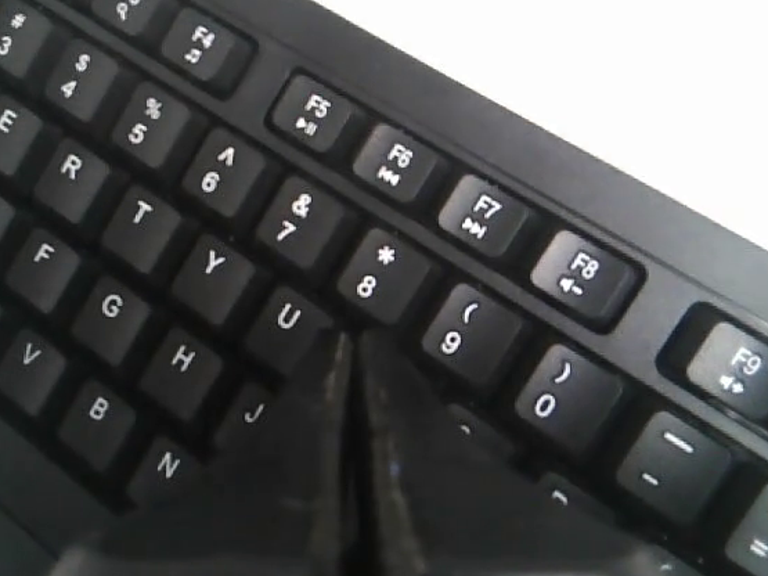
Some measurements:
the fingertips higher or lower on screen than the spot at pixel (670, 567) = Higher
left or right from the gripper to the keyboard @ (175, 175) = Left
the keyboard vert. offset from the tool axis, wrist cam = 3.4 cm up
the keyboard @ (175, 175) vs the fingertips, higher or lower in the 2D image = Higher
